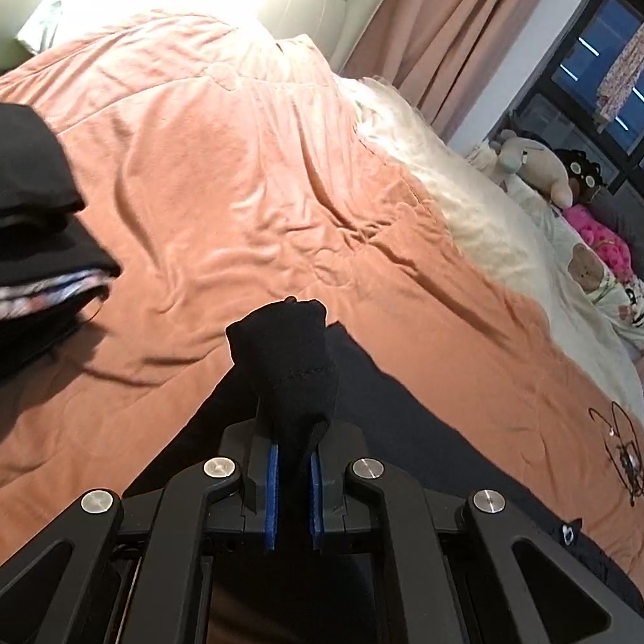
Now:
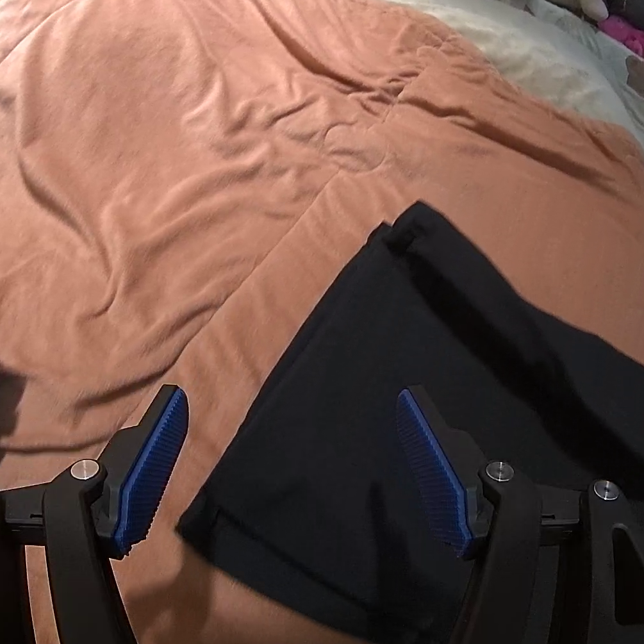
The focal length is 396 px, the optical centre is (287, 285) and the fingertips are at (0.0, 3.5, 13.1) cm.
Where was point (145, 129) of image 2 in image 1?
[206, 202]
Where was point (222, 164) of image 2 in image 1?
[247, 248]
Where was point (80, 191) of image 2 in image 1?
[156, 225]
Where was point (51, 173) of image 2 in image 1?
[142, 204]
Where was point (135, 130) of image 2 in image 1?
[200, 199]
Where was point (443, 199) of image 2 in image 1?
[377, 318]
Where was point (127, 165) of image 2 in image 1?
[188, 222]
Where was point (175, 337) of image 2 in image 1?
[206, 343]
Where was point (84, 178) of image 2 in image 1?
[160, 217]
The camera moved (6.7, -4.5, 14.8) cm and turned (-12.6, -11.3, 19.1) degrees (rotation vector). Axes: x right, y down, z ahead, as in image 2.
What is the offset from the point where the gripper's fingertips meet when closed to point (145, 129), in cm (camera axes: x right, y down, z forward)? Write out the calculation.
Match in image 1: (206, 202)
Lens distortion: too large to triangulate
Depth by eye ≈ 30.2 cm
Right of the camera ≈ -12.1 cm
Down from the camera ≈ -13.3 cm
From the fingertips = (right, down, depth) - fingertips = (-12.1, -13.3, 30.2) - (0.0, 3.5, 13.1) = (-12.1, -16.8, 17.1) cm
Between the fingers? no
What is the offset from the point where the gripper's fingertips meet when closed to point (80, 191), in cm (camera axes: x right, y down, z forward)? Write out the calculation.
Match in image 1: (156, 225)
Lens distortion: too large to triangulate
Depth by eye ≈ 26.5 cm
Right of the camera ≈ -15.8 cm
Down from the camera ≈ -7.2 cm
From the fingertips = (right, down, depth) - fingertips = (-15.8, -7.2, 26.5) - (0.0, 3.5, 13.1) = (-15.8, -10.7, 13.4) cm
Between the fingers? no
